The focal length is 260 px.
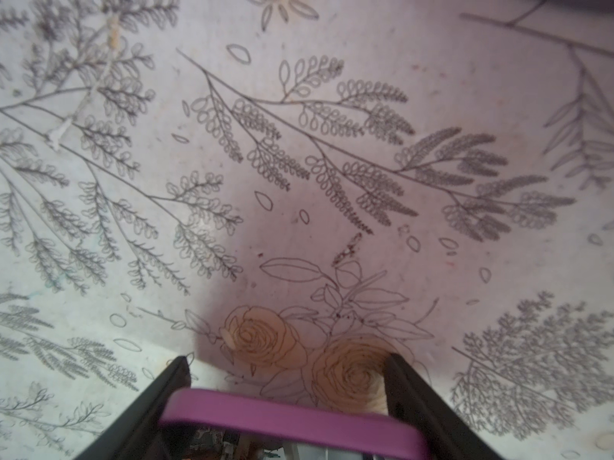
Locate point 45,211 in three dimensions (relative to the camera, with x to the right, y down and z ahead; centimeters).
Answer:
(-8.9, -0.6, 8.0)

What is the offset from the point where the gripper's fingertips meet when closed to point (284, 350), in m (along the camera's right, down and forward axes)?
(-0.001, -0.006, 0.004)

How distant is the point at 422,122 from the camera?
7.1 centimetres

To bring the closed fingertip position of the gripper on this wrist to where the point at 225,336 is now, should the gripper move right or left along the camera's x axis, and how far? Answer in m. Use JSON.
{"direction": "left", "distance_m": 0.023}

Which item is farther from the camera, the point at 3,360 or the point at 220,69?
the point at 3,360

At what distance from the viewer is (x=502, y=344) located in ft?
0.313

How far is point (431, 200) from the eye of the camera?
7.8 cm

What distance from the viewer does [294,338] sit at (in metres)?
0.097

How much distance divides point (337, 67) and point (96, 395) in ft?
0.512

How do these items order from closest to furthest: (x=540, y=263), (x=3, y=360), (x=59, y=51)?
(x=59, y=51), (x=540, y=263), (x=3, y=360)

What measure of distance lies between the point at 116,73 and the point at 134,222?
4.1 centimetres

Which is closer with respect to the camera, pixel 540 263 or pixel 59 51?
pixel 59 51

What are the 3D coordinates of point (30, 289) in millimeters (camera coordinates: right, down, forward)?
(-106, 21, 92)

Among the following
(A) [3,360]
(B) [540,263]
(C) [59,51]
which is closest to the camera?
(C) [59,51]

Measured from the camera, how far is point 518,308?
0.296 feet

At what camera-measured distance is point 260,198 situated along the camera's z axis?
0.078m

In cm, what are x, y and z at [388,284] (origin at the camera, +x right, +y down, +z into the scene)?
(2.7, 1.7, 8.8)

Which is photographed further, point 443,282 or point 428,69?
point 443,282

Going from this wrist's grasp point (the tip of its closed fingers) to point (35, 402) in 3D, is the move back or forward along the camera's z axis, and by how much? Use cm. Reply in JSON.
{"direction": "forward", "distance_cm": 1.9}

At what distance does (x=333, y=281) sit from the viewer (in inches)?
3.47

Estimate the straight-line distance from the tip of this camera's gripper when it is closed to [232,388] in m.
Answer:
0.029

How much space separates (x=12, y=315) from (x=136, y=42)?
11.3cm

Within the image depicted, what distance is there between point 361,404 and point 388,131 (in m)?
0.098

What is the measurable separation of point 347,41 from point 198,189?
0.183ft

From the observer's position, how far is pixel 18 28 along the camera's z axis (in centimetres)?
6.2

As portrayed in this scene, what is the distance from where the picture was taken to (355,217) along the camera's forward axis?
8.0 cm

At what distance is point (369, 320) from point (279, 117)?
69mm
